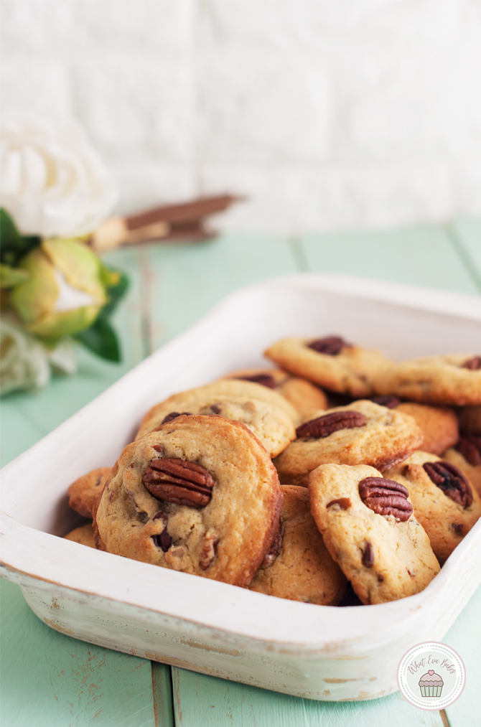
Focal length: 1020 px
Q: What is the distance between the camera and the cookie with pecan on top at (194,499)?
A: Approx. 40 centimeters.
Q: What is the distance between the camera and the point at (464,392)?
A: Approx. 49 centimeters.
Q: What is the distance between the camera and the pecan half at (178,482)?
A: Approx. 41 centimeters.
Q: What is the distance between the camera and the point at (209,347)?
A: Approx. 57 centimeters.
